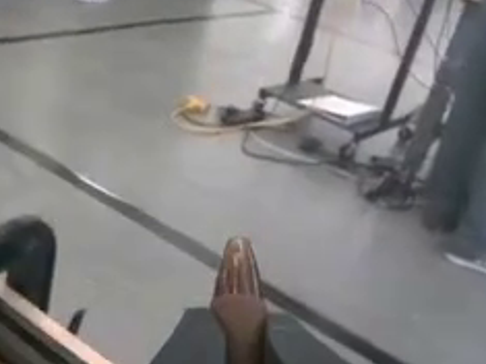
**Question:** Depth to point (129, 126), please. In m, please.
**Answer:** 2.76 metres

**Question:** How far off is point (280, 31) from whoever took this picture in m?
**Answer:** 4.56 metres

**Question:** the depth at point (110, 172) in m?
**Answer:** 2.37 metres

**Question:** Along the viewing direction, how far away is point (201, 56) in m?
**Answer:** 3.80 metres

